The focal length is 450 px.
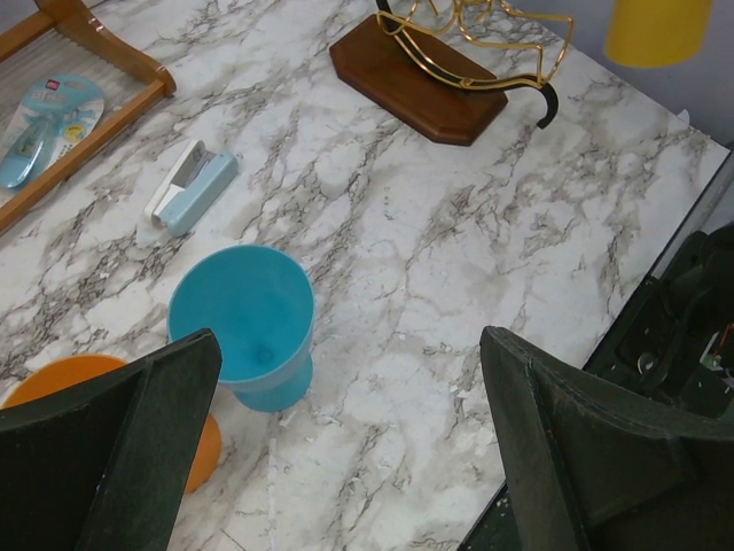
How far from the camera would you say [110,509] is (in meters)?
0.09

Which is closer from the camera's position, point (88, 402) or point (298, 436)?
point (88, 402)

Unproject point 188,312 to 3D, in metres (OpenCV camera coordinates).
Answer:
(-0.108, 0.019, 0.266)

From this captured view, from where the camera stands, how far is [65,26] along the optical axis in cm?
50.6

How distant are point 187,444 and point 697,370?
503 millimetres

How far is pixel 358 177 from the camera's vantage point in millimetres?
497

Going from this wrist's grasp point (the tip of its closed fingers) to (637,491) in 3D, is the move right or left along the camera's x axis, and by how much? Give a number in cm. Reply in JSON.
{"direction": "right", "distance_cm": 4.6}

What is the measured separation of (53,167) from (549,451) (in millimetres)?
501

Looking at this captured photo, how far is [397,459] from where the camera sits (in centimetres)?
38.9

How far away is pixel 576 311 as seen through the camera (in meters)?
0.46

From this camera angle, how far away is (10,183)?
16.74 inches

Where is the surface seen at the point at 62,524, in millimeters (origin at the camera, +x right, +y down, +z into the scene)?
(-51, 40, 73)

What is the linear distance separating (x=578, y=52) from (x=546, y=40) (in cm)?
4.7

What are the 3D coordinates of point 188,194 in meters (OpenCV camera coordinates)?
(-0.178, -0.085, 0.436)

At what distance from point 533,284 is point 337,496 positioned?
0.926 feet

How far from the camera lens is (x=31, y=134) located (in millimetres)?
445

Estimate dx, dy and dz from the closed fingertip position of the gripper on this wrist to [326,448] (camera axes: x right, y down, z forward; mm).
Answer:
(-31, 125, 237)

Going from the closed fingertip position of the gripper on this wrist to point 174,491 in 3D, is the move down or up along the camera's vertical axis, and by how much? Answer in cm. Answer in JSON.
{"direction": "down", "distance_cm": 3.6}

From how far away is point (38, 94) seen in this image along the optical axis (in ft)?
1.56

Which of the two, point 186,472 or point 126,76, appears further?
point 126,76

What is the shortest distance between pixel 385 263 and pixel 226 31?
0.37 metres

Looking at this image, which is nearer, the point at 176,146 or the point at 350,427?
the point at 350,427

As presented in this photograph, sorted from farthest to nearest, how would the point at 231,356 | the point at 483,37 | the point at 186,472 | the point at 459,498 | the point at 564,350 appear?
the point at 483,37 → the point at 564,350 → the point at 459,498 → the point at 231,356 → the point at 186,472

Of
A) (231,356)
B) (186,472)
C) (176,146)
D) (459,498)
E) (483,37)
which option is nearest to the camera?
(186,472)

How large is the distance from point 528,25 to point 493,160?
0.25 metres

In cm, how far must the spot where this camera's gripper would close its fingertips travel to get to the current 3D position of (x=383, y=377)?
27.5

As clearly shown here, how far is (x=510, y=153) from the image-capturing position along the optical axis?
0.53 meters
